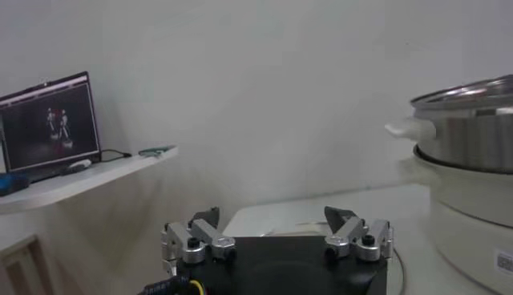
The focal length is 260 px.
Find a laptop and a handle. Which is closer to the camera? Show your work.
Laptop: at (49, 130), depth ~ 76.0 cm
Handle: at (415, 129), depth ~ 31.7 cm
Compare the depths: 31.7 < 76.0
Closer: handle
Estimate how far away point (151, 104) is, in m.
0.753
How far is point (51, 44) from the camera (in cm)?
78.9
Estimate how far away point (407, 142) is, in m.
0.624
